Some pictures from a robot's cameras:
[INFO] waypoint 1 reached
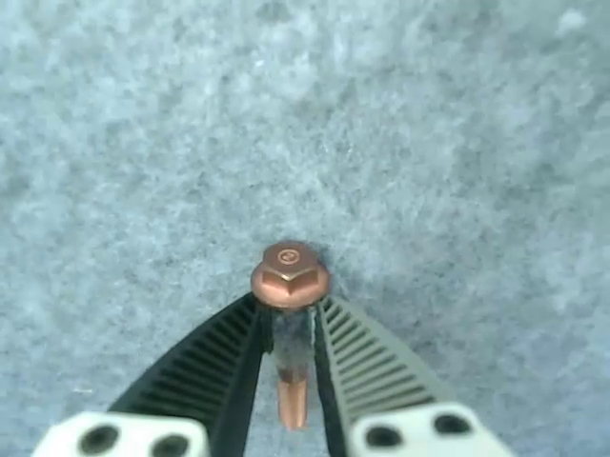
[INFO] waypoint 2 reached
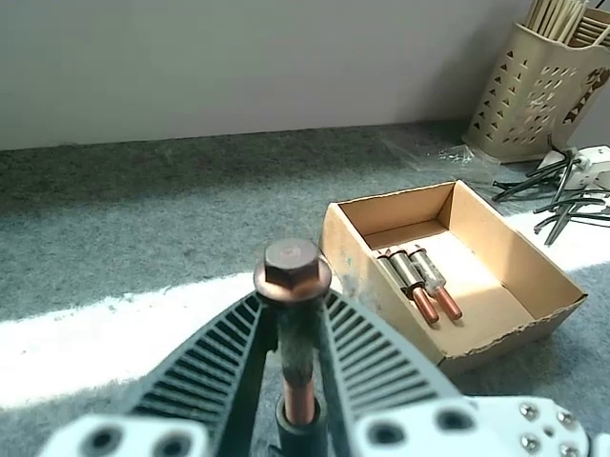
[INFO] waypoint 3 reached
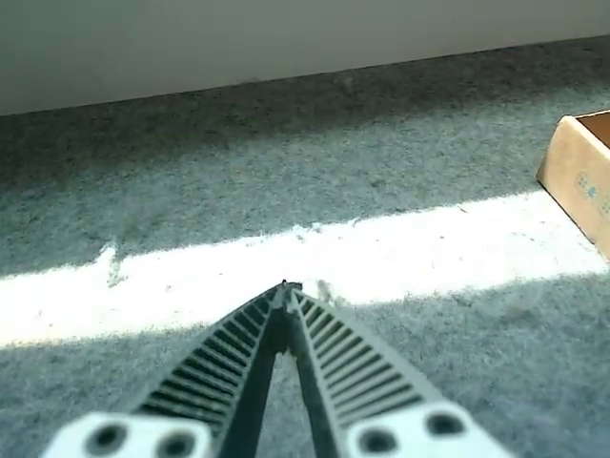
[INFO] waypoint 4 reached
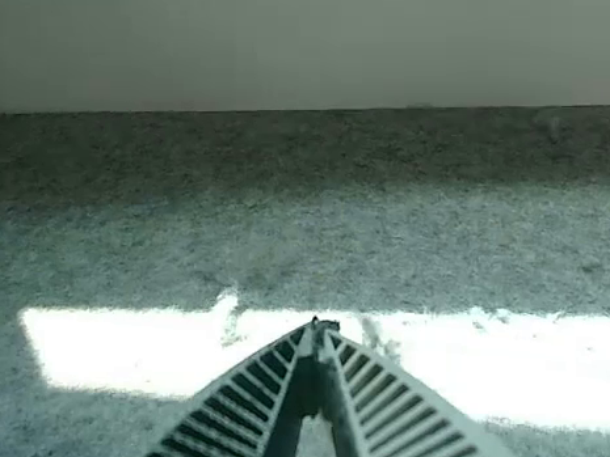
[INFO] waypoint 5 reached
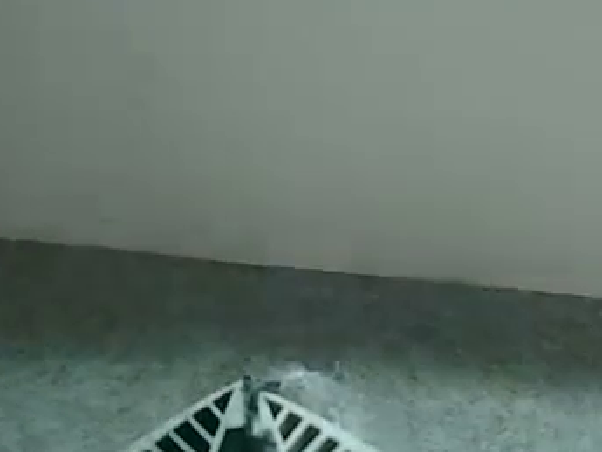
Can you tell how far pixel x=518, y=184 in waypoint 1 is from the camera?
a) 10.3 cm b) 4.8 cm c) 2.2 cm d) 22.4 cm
a

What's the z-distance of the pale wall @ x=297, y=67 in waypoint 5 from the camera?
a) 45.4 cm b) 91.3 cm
a

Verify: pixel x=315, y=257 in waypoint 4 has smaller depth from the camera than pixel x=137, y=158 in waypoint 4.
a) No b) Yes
b

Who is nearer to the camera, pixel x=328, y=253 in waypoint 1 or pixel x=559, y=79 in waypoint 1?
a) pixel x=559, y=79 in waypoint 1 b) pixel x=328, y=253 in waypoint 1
a

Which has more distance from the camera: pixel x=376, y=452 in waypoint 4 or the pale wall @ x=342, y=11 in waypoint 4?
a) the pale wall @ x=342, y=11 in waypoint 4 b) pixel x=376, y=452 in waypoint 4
a

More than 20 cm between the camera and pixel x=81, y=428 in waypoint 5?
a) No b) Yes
b

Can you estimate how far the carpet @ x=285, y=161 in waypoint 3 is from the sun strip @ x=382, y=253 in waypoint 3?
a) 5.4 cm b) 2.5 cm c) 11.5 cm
c

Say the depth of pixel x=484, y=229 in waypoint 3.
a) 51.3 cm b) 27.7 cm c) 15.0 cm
b

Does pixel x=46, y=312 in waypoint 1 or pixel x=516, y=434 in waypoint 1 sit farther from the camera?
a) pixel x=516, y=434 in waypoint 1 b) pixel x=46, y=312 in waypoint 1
a

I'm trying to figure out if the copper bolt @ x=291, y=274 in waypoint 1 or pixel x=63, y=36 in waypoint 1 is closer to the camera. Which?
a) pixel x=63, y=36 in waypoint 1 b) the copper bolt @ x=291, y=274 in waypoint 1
a

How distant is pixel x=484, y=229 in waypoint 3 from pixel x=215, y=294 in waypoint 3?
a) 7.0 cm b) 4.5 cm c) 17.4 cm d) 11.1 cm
c

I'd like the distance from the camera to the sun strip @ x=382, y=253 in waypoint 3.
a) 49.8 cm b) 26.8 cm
b

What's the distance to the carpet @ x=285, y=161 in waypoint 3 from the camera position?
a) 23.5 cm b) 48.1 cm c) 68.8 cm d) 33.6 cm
d

